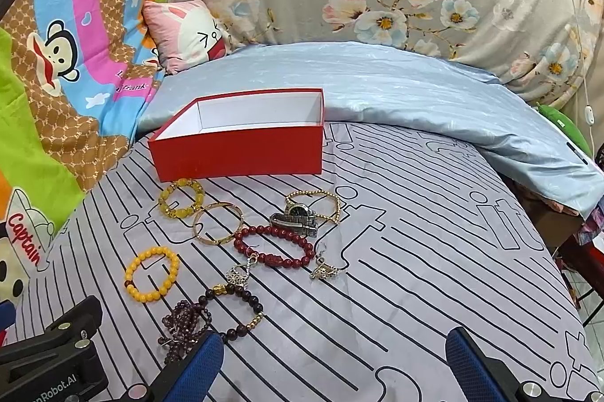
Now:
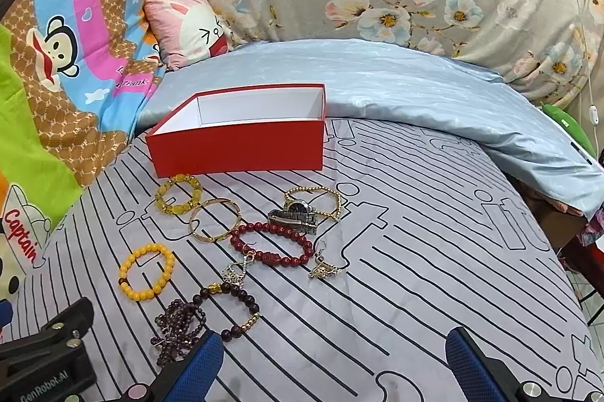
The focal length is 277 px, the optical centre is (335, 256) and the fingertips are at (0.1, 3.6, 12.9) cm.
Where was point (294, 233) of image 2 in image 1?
[295, 236]
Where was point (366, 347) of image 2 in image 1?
[365, 344]
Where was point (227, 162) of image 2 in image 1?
[228, 166]
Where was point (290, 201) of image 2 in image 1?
[291, 205]
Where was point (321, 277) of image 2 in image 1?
[322, 278]
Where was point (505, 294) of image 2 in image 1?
[500, 293]
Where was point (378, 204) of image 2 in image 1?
[376, 207]
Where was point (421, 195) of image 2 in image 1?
[417, 197]
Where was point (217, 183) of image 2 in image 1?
[219, 187]
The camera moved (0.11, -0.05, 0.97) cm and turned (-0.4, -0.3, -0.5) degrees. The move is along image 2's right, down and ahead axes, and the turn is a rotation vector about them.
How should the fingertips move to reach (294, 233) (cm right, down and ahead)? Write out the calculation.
In image 1: (295, 236)
Lens distortion: small
With the camera's turn undone = (295, 236) rotated by (0.4, 0.3, 0.5) degrees = (297, 234)
Parallax in x = 297 - 294 = 3 px, too small to triangulate
Estimated depth ≈ 24.4 cm
Right of the camera = (x - centre x) * depth / focal length = (294 - 335) * 24.4 / 277 = -3.6 cm
Down from the camera = (y - centre y) * depth / focal length = (233 - 256) * 24.4 / 277 = -2.0 cm
From the fingertips = (right, down, depth) - fingertips = (-3.6, -2.0, 24.4) - (0.1, 3.6, 12.9) = (-3.7, -5.6, 11.5) cm
Would the fingertips close on that exact spot? no
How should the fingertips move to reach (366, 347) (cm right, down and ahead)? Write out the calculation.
In image 1: (365, 344)
Lens distortion: small
With the camera's turn undone = (365, 344) rotated by (0.4, 0.3, 0.5) degrees = (366, 342)
Parallax in y = 342 - 347 = -5 px, too small to triangulate
Estimated depth ≈ 18.5 cm
Right of the camera ≈ 2.2 cm
Down from the camera ≈ 6.3 cm
From the fingertips = (right, down, depth) - fingertips = (2.2, 6.3, 18.5) - (0.1, 3.6, 12.9) = (2.1, 2.7, 5.6) cm
Would the fingertips close on that exact spot? no
